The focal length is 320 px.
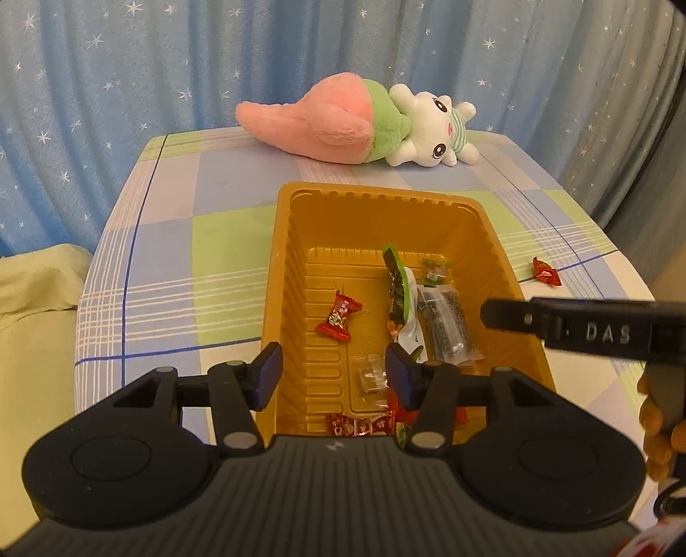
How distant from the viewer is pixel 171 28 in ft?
1.232

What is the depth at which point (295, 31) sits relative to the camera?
50.9 cm

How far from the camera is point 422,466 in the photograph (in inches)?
2.04

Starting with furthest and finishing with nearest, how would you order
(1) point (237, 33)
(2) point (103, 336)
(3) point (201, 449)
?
(1) point (237, 33) → (2) point (103, 336) → (3) point (201, 449)

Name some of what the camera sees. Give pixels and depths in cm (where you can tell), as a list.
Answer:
- gold tray (291, 274)
- blue starred curtain (128, 86): 43.3 cm
- checked tablecloth (171, 266): 30.2 cm

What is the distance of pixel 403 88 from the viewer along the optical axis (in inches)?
15.69

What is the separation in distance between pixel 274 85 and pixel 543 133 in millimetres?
796

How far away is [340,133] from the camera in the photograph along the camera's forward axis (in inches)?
14.31

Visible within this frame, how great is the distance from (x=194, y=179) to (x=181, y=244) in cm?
13.2

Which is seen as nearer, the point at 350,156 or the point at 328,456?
the point at 328,456

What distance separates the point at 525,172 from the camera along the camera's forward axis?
53.1cm

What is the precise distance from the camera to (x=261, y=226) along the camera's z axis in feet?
1.158

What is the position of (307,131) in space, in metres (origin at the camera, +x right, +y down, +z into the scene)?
(-0.035, -0.185, 0.392)

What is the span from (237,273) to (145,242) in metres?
0.125

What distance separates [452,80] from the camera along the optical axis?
60.5cm

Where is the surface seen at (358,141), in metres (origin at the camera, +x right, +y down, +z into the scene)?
(0.030, -0.165, 0.381)

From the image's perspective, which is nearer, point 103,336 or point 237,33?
point 103,336

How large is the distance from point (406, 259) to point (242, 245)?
0.176 m
